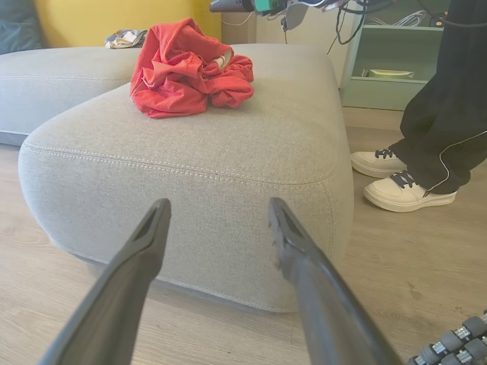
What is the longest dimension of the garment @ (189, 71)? 7.7 inches
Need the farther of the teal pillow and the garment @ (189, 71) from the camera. The teal pillow
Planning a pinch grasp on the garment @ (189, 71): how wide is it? 5.3 inches
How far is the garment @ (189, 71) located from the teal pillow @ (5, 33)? 61.6 inches
